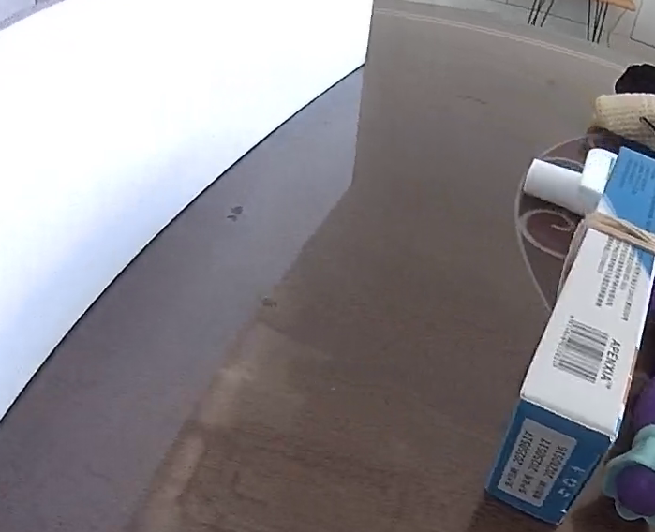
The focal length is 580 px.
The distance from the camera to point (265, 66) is 25 cm.
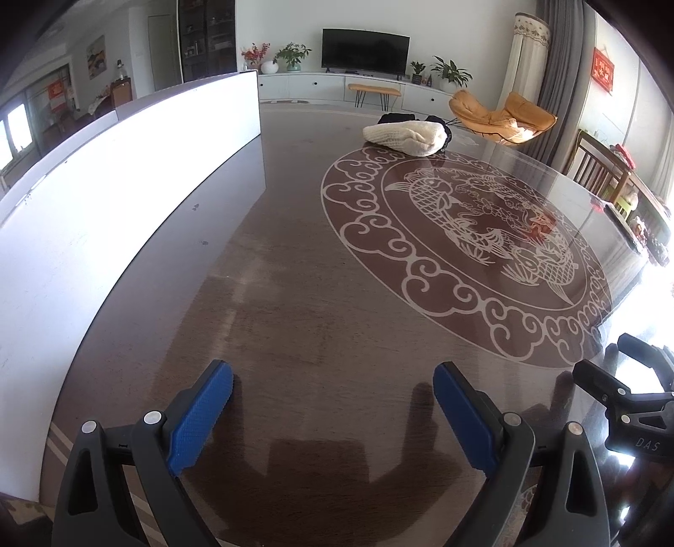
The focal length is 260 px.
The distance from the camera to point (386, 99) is 198 cm.
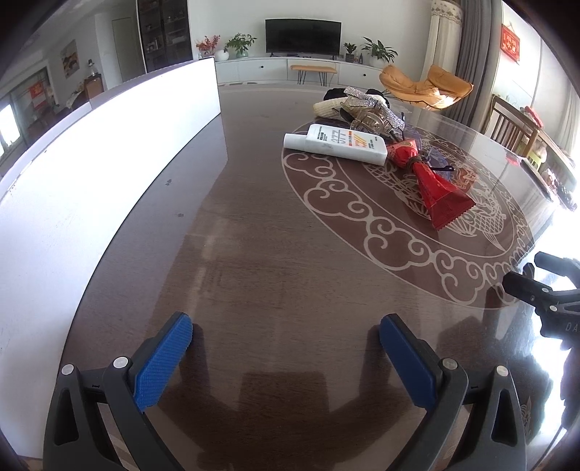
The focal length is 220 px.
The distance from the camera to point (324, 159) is 21 cm.
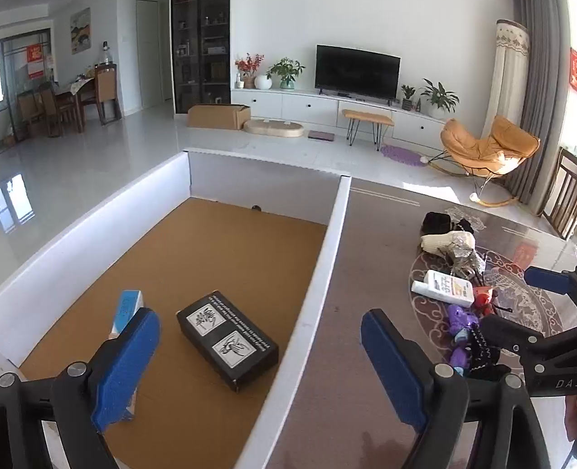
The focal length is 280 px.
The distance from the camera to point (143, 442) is 18 cm.
